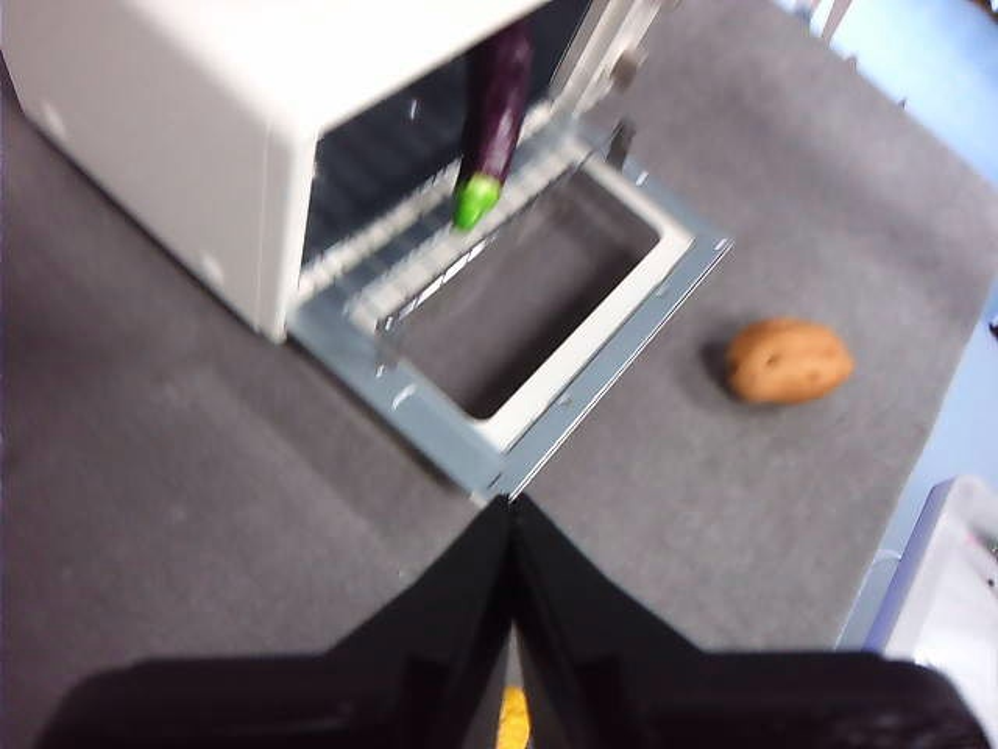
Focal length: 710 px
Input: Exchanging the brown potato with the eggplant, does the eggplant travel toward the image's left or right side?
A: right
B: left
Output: A
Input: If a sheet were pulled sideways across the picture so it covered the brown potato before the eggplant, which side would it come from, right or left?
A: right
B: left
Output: A
